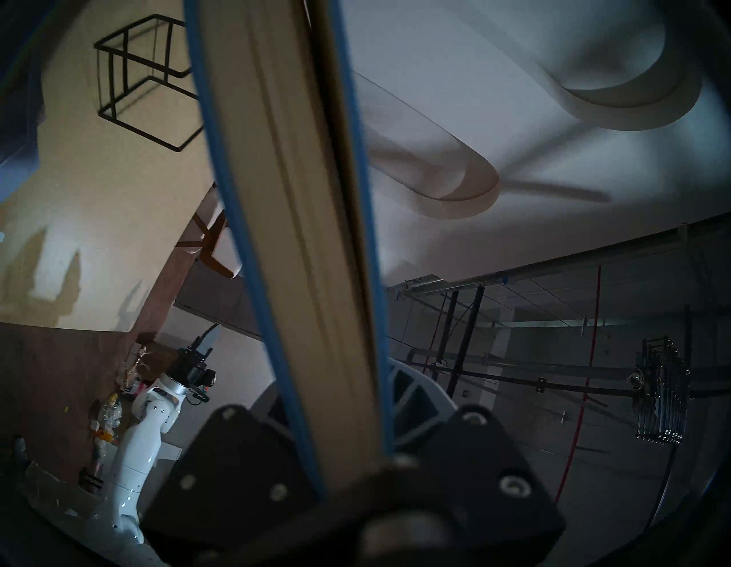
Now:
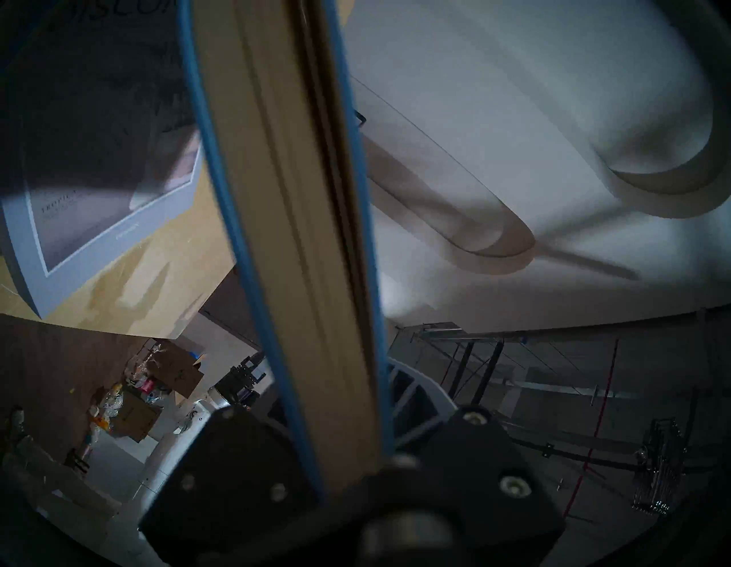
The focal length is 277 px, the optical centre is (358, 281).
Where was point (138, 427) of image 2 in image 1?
hidden
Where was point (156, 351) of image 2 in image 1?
[142, 354]
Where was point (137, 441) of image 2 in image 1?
hidden
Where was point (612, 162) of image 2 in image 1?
[565, 81]
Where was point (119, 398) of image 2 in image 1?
[117, 408]
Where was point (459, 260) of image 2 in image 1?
[427, 209]
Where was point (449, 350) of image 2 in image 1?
[436, 303]
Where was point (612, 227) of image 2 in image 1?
[575, 149]
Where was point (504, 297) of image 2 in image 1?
[478, 240]
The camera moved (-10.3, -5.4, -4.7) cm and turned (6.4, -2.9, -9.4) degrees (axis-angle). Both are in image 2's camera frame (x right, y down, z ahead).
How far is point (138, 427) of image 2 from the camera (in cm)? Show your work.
In image 1: hidden, so can't triangulate
Depth by eye ≈ 288.9 cm
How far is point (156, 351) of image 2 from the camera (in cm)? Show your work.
In image 1: (142, 354)
Lens distortion: too large to triangulate
Depth by eye ≈ 295.0 cm
